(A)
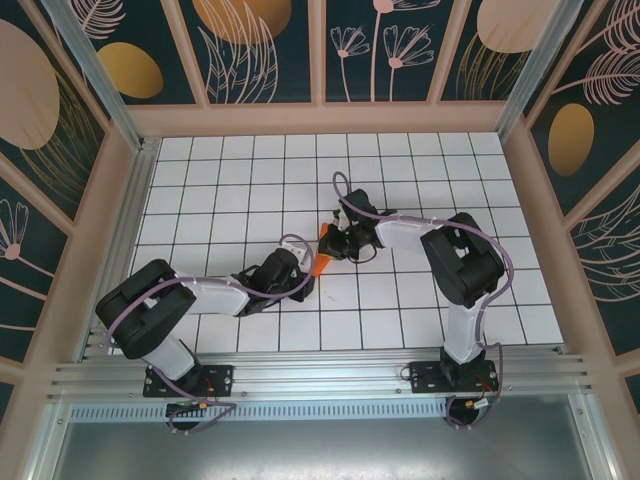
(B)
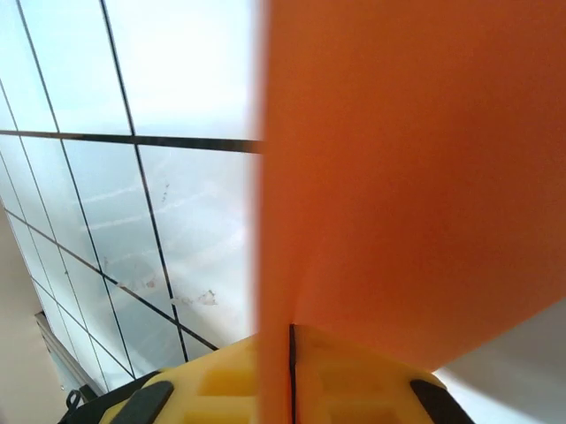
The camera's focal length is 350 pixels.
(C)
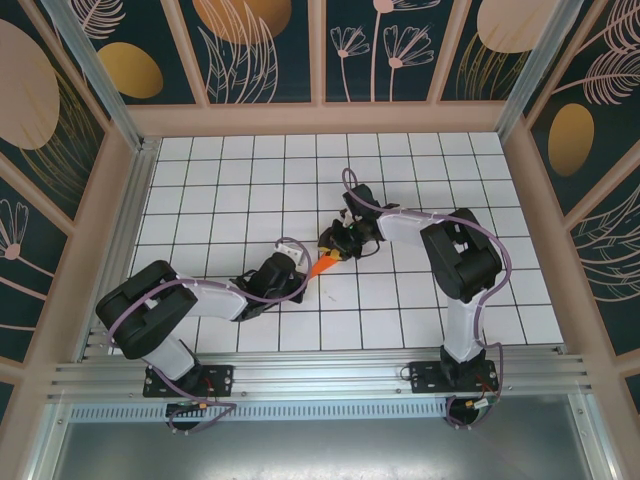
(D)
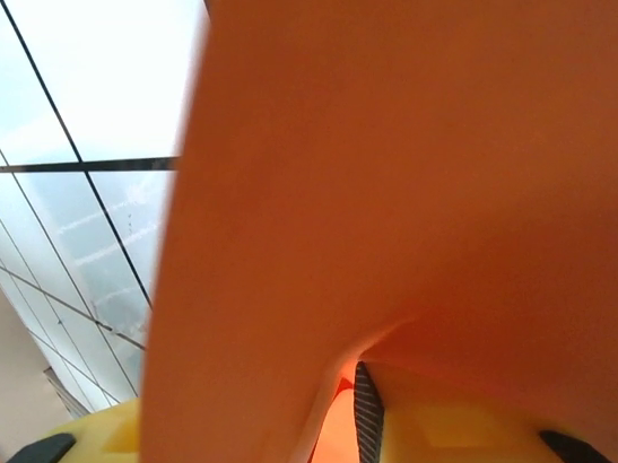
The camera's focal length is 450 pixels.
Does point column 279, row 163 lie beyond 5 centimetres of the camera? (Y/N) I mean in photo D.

Y

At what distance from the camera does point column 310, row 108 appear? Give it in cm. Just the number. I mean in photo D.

7.0

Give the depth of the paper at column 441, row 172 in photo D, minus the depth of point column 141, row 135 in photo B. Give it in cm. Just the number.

-8.6

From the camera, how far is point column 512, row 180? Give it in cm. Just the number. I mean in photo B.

6.6

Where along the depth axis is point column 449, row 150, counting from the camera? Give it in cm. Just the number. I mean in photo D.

6.3

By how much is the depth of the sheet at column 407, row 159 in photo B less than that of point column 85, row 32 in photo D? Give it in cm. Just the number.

3.8

